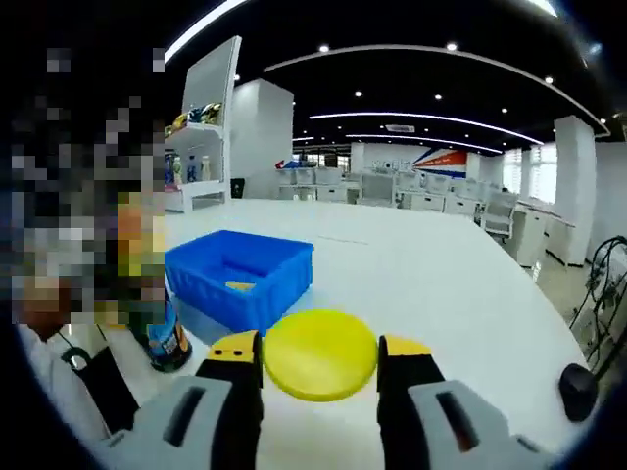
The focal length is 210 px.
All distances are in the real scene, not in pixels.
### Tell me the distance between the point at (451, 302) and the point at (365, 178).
7.3 ft.

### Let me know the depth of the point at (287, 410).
0.4 ft.

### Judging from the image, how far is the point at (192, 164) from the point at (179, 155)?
0.7 ft.

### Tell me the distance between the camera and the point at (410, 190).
7.2 ft.

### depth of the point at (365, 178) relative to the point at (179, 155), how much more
3.6 ft.

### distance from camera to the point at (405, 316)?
0.9 ft.

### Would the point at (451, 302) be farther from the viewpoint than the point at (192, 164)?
No.

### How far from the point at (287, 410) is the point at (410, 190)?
7.9 ft.

